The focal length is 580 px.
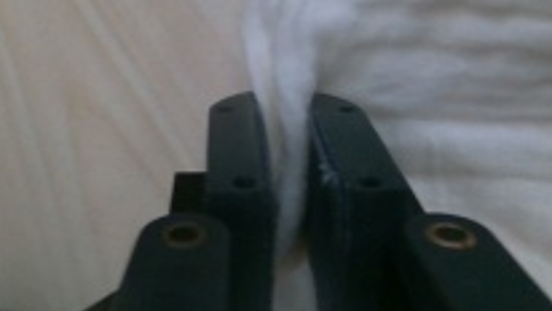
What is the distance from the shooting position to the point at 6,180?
130 millimetres

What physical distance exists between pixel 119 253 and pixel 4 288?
2.7 cm

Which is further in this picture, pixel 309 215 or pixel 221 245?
pixel 309 215

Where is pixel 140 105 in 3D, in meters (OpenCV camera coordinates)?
(-0.031, -0.011, 0.130)

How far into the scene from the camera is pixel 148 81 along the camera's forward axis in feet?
0.434

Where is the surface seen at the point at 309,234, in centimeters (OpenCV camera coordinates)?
(0.5, 1.2, 9.0)

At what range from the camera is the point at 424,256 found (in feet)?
0.216

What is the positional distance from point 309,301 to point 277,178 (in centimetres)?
1.9

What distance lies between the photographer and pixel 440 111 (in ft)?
0.322

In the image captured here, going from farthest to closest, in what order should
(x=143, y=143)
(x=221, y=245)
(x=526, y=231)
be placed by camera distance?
1. (x=143, y=143)
2. (x=526, y=231)
3. (x=221, y=245)

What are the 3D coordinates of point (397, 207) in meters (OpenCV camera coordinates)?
(0.015, 0.006, 0.074)

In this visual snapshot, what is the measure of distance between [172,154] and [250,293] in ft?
0.176

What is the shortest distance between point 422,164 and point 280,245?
0.086 ft

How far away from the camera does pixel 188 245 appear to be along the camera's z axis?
0.067 metres

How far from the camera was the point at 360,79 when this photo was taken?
102 millimetres

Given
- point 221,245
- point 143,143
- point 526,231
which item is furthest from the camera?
point 143,143

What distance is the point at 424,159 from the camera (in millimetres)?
96

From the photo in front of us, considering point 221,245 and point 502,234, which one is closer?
point 221,245

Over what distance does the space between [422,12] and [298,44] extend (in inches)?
0.87

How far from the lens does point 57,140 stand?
131 mm

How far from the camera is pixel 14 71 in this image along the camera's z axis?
0.141 metres

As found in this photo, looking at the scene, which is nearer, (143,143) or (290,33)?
(290,33)
